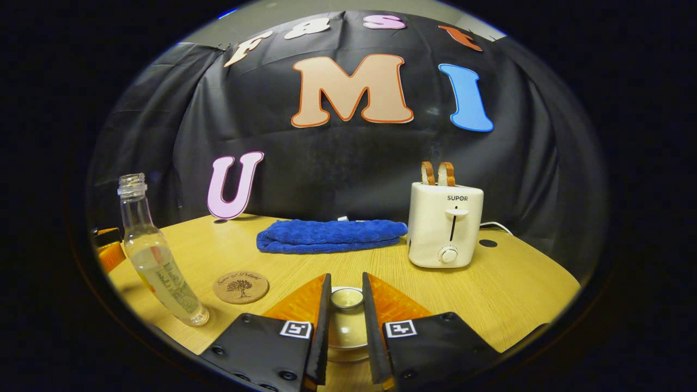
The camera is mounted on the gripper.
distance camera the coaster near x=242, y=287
0.198 m
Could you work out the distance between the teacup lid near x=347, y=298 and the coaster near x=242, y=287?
0.194 m
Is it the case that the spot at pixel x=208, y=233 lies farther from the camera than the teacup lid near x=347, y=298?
yes
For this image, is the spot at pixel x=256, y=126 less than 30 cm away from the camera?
no
